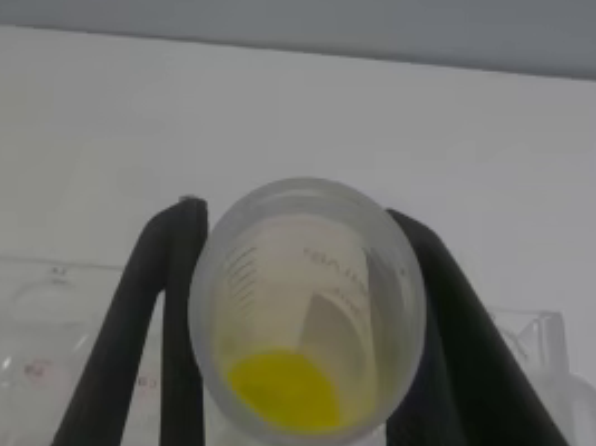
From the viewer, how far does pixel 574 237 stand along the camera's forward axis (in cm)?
35.8

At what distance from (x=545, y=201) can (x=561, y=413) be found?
106 mm

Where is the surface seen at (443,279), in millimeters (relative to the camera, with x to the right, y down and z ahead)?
(20, 8, 103)

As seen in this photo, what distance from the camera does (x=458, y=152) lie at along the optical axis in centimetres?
37.8

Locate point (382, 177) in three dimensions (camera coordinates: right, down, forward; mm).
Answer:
(41, -22, 366)

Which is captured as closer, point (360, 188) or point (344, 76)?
point (360, 188)

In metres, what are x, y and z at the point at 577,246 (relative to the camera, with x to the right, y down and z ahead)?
(0.130, 0.012, 0.355)

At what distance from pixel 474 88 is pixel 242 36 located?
12.7 cm

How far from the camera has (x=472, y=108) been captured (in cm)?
39.4

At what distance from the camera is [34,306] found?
0.309 metres

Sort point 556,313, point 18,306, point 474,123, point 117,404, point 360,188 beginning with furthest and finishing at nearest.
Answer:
point 474,123
point 360,188
point 556,313
point 18,306
point 117,404

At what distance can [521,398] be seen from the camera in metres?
0.087

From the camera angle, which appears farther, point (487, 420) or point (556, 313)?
point (556, 313)

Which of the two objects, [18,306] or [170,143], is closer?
[18,306]

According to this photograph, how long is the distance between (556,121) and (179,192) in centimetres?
20.0

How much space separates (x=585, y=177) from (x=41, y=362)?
275mm

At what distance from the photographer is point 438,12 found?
1.246 feet

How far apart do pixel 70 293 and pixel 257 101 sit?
0.142 m

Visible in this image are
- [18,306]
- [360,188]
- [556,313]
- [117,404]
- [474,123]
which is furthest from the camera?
[474,123]

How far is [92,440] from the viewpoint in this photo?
0.256 ft

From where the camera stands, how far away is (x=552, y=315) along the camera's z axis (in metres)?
0.335

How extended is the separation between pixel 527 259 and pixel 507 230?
0.055 feet

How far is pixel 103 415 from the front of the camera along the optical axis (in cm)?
8.2
